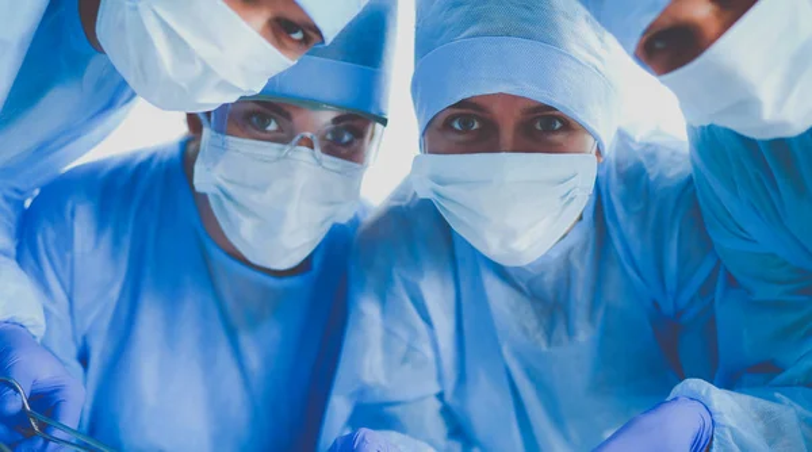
[request] If I'm looking through this camera, how far away is the white surgical mask at pixel 508,198? A rough figure will do. Tell me briefly.
[reply] About 95 cm.
